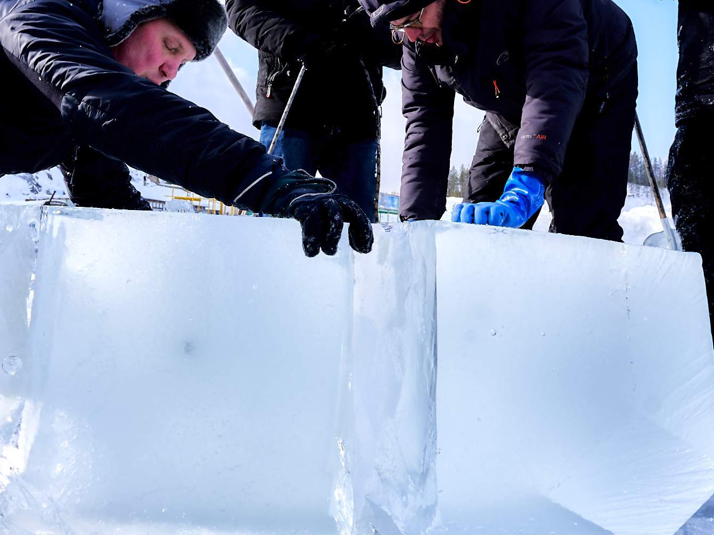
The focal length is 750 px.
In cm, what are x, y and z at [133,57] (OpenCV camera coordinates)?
(-48, -46, 158)

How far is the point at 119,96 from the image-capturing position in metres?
1.22

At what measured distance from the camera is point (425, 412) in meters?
1.33

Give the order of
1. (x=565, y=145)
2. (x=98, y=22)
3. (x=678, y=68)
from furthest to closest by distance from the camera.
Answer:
(x=678, y=68) > (x=565, y=145) > (x=98, y=22)

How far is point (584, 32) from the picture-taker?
210cm

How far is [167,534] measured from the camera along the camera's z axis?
1.25 metres

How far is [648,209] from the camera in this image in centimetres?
957

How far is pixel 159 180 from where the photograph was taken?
4.40 feet

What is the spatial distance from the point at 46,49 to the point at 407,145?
155cm

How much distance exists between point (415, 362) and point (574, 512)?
1.28 feet

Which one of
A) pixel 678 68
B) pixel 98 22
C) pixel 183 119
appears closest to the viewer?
pixel 183 119

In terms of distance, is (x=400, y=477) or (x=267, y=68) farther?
(x=267, y=68)

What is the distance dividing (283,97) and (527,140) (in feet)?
4.12

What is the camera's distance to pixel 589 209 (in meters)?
2.37

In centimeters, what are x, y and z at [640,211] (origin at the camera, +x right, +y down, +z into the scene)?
(343, -71, 900)

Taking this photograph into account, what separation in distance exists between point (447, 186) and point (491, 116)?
33 centimetres

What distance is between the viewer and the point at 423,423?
1.34 metres

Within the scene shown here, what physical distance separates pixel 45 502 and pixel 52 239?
0.42 meters

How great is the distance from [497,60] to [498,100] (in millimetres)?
168

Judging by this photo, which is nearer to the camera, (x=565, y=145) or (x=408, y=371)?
(x=408, y=371)

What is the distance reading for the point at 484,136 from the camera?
8.57 ft

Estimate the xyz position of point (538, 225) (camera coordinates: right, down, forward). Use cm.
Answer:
(152, -37, 621)
